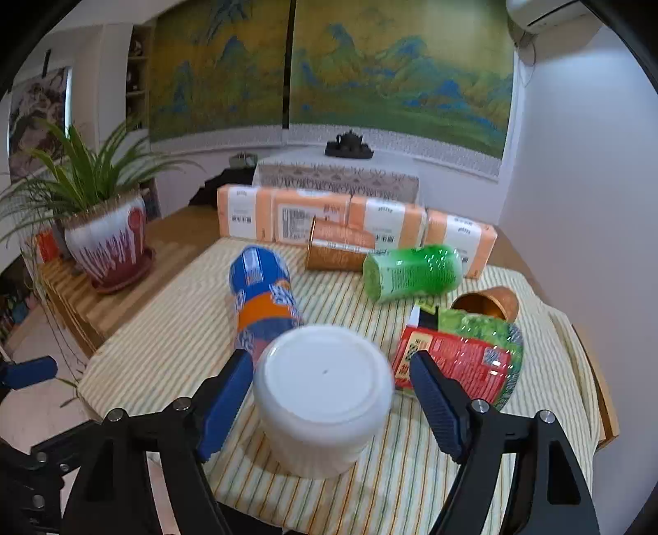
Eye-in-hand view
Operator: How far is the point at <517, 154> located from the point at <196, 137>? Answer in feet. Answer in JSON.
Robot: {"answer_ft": 7.9}
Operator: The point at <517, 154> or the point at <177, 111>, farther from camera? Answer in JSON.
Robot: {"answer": "point at <177, 111>"}
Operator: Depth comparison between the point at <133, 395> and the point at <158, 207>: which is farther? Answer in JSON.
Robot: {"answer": "point at <158, 207>"}
